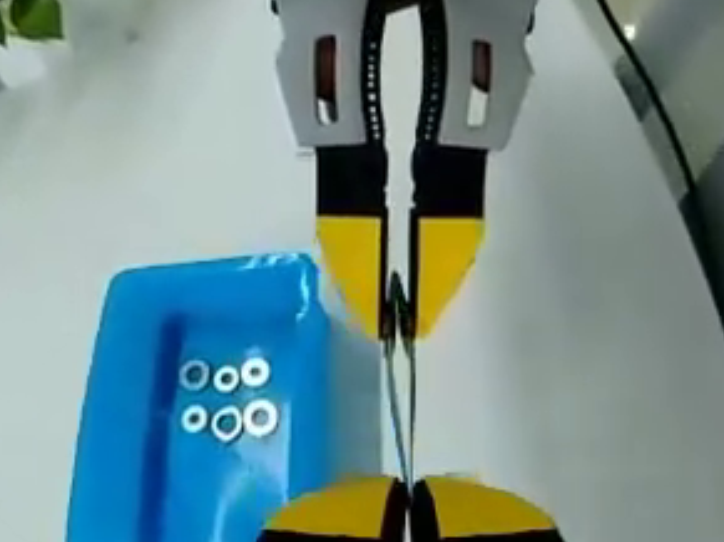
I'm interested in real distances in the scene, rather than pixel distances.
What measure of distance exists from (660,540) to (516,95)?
0.213 meters

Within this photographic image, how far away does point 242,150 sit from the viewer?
0.384 metres

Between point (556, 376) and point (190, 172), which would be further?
point (190, 172)

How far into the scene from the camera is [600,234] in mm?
291

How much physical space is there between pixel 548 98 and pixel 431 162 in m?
0.249

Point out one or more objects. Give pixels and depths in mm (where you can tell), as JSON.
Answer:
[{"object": "blue container", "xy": [135, 491], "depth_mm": 251}, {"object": "tweezers", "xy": [411, 386]}]

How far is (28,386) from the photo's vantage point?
12.17 inches

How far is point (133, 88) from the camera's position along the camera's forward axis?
468 mm

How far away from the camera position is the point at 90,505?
0.712 feet

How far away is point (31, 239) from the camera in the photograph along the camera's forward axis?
1.263ft

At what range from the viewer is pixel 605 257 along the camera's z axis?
0.282 metres

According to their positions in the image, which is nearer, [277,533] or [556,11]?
[277,533]

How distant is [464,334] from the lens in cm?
27.7

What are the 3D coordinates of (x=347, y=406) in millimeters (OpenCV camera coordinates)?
(-8, 71, 268)

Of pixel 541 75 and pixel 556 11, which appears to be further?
pixel 556 11

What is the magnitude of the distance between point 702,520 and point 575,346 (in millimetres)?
117

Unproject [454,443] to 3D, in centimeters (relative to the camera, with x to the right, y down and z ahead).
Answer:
(4.4, 8.6, 24.7)

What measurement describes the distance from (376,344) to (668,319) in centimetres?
16.3
